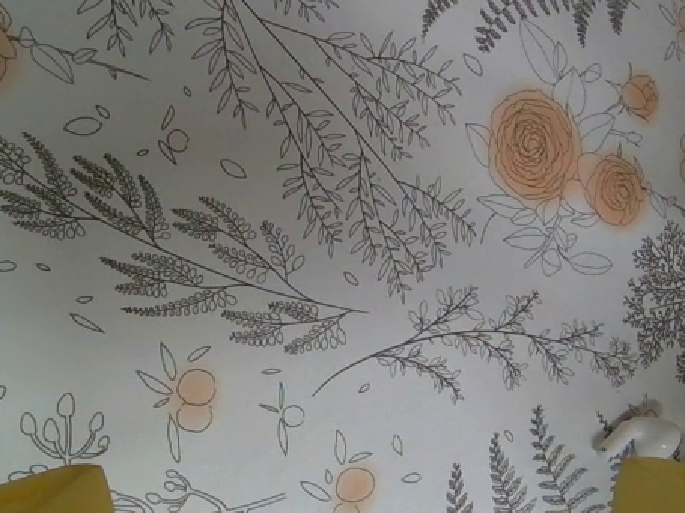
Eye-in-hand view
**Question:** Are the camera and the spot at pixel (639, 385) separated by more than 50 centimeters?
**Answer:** no

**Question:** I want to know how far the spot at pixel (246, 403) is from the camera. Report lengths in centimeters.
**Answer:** Around 16.6 centimeters.

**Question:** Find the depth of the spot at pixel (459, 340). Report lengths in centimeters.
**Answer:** The camera is 19.3 centimeters from the spot at pixel (459, 340).

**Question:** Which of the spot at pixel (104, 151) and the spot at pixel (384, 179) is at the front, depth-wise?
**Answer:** The spot at pixel (104, 151), I think.

